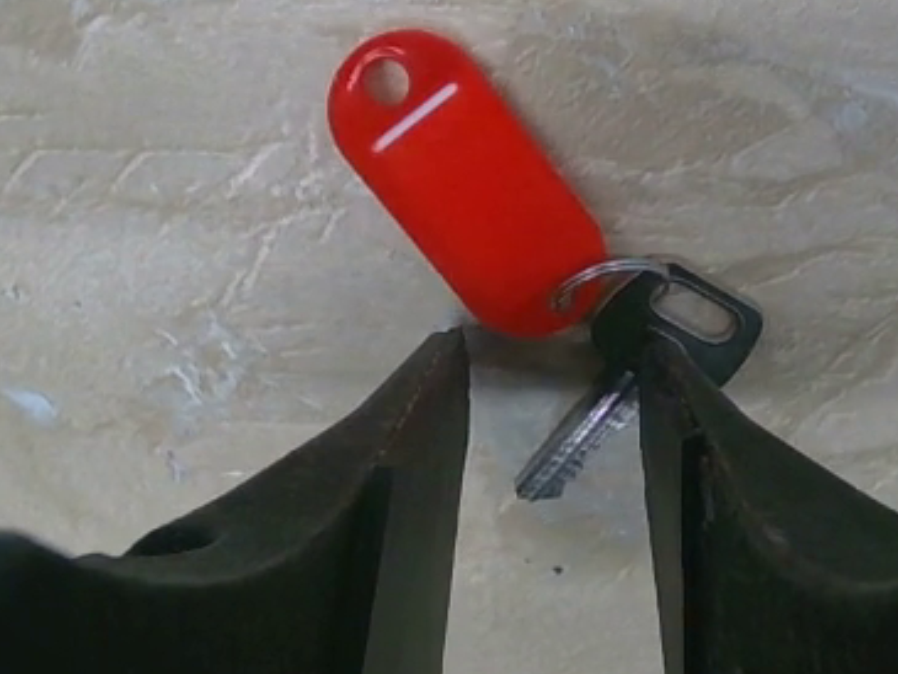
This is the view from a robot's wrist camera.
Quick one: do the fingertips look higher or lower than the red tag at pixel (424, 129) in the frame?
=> In the frame, the fingertips appear lower than the red tag at pixel (424, 129).
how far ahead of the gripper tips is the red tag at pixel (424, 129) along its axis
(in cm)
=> It's 1.6 cm.
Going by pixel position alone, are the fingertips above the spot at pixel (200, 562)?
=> Yes.
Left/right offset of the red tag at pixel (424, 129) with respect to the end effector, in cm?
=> It's 1.7 cm to the left.
